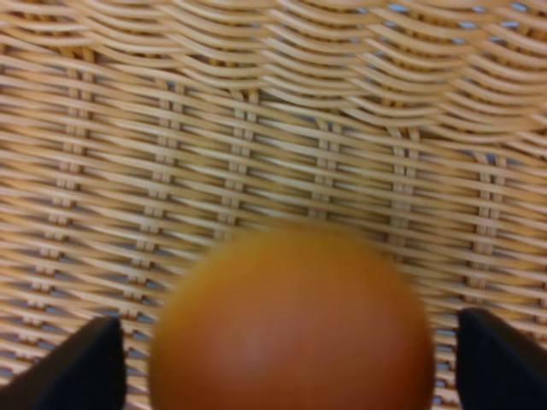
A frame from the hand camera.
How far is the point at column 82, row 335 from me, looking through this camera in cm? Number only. 10.5
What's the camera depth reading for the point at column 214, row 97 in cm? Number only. 15.3
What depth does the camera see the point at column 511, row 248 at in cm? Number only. 15.8
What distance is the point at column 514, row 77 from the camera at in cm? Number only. 14.4
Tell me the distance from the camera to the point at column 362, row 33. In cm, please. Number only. 14.2
